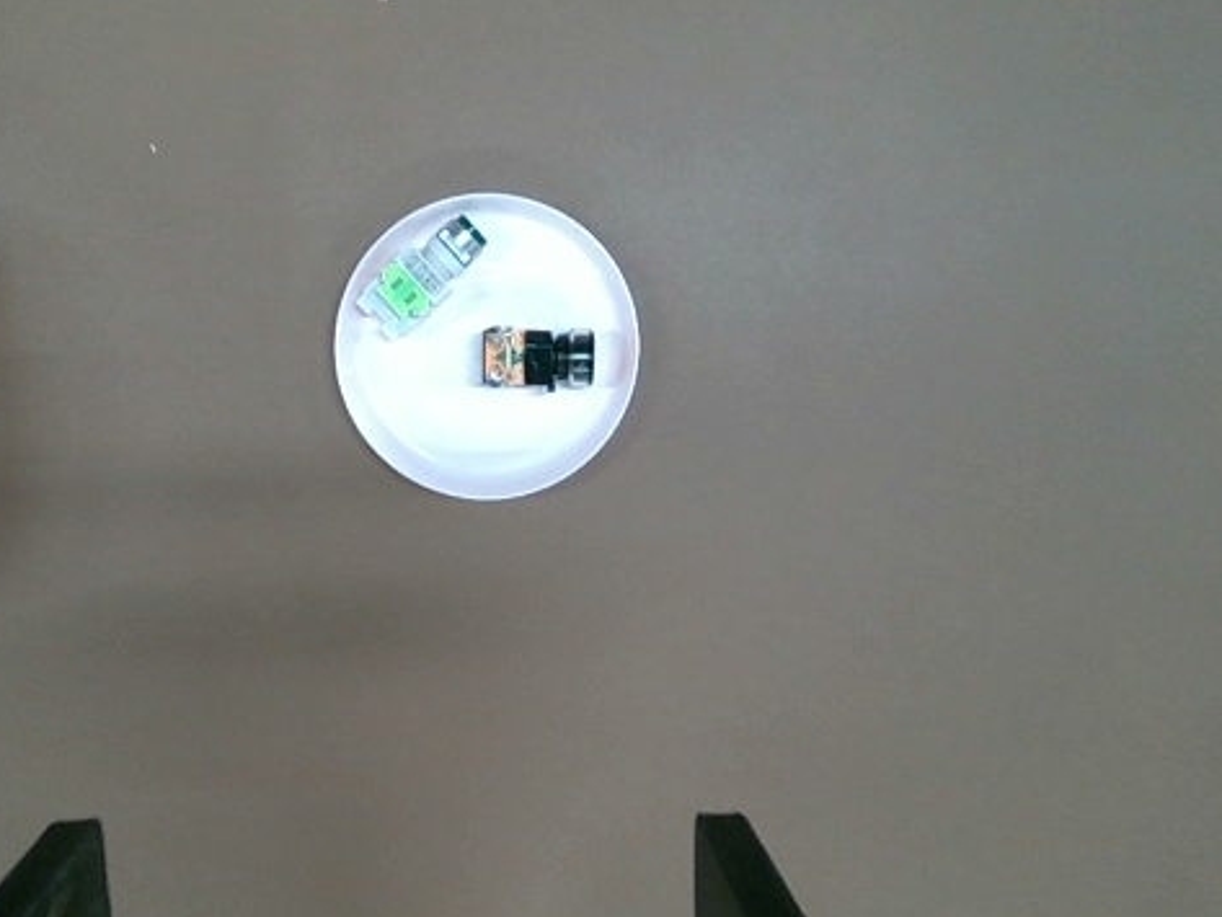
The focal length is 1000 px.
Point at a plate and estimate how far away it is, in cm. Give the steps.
Position in the image: (468, 440)
Edge pixels: (486, 195), (486, 499)
Apparent size = 499 − 195 = 304 px
Real size ≈ 18.4 cm
Depth = focal length × real size ÷ apparent size = 1000 × 18.4 ÷ 304 = 60.5 cm
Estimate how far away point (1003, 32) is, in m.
0.58
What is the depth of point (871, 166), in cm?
59.3
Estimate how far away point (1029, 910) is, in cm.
65.5
